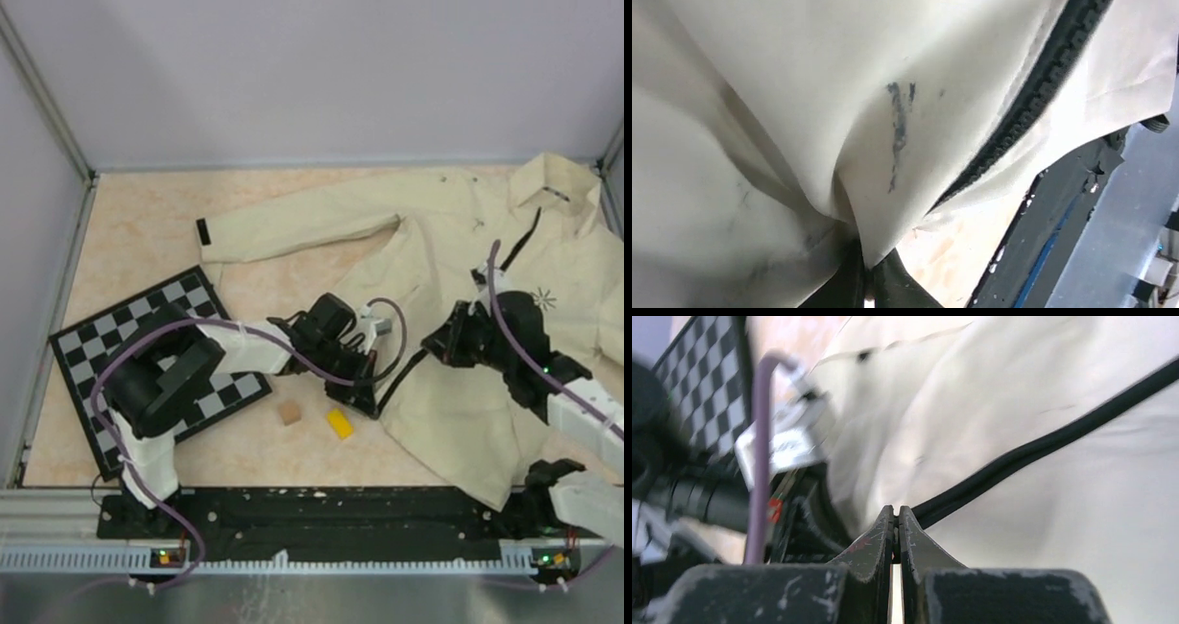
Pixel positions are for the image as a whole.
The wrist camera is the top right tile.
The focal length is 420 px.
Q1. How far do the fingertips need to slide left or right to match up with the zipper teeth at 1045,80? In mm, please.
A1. right by 58 millimetres

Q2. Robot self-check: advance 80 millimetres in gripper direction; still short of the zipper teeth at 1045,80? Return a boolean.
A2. false

